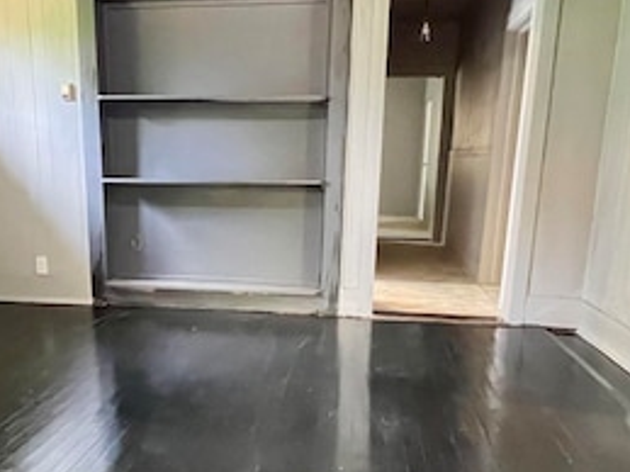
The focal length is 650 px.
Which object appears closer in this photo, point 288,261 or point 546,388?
point 546,388

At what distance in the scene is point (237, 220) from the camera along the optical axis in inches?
181

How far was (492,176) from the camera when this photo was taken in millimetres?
6189

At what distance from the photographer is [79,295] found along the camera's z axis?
15.1 feet

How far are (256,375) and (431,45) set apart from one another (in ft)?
19.8

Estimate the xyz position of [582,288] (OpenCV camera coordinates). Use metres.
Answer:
(1.66, 0.36, 4.29)

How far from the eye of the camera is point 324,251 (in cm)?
445

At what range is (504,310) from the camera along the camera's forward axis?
443 cm

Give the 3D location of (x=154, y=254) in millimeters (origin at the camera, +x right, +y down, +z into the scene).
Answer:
(-1198, 152, 4650)

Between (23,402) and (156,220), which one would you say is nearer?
(23,402)

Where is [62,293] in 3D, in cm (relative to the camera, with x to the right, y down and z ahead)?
(-189, 43, 459)

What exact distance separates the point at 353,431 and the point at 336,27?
2.63 metres

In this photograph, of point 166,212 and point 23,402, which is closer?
point 23,402

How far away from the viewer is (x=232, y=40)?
14.7 feet

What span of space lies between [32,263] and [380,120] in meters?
2.66

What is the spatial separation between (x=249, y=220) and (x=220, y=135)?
0.62 meters

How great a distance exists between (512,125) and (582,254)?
1839 mm

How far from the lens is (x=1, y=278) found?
4.62 meters

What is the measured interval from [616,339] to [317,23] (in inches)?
104

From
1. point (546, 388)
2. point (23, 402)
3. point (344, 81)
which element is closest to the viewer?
point (23, 402)

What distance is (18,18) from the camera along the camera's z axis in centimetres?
438

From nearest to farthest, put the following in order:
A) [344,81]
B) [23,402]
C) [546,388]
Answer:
[23,402]
[546,388]
[344,81]

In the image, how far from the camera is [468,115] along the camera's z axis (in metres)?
7.49
